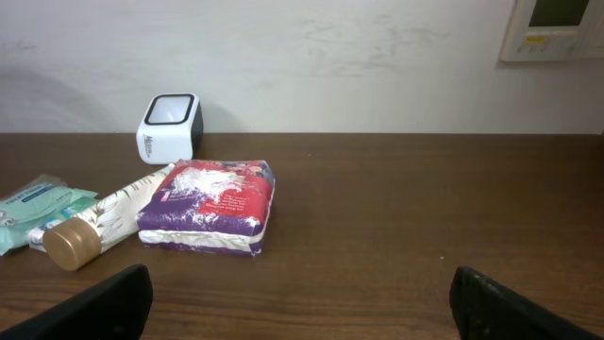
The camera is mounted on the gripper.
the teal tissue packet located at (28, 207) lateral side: Left
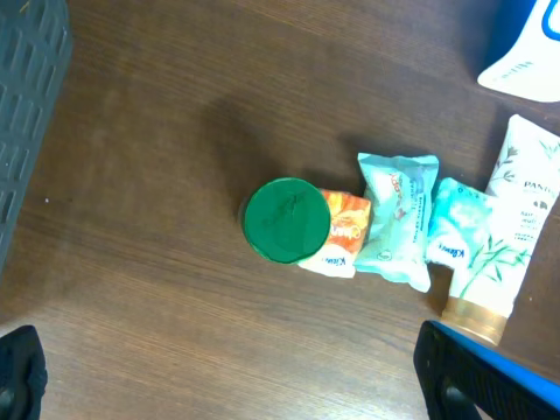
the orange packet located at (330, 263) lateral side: Right
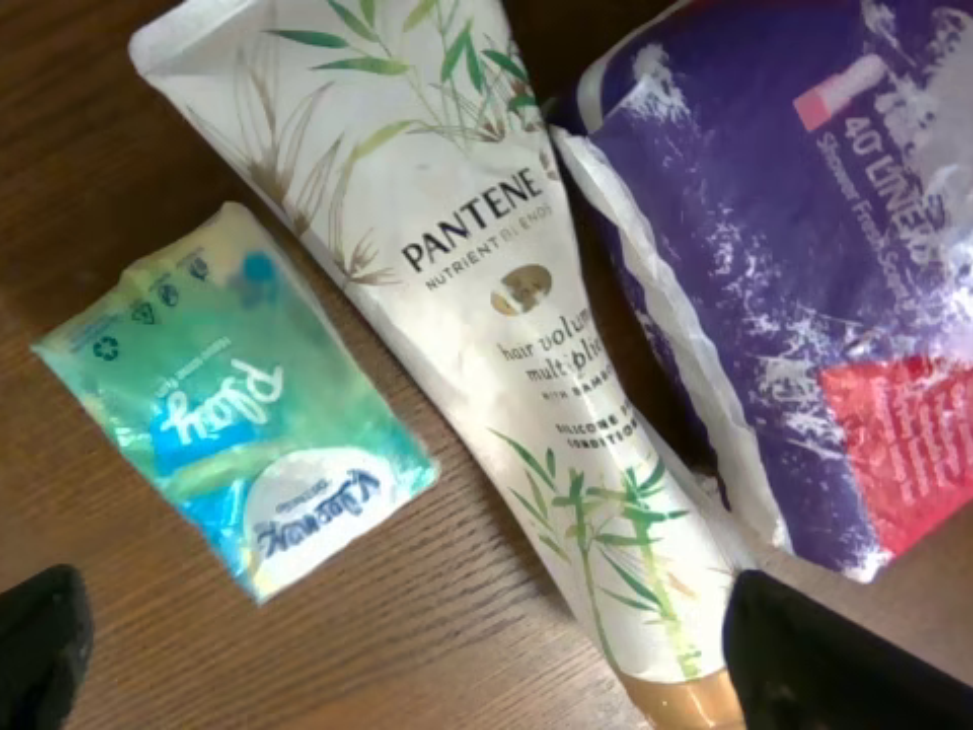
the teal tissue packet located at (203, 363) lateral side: Left
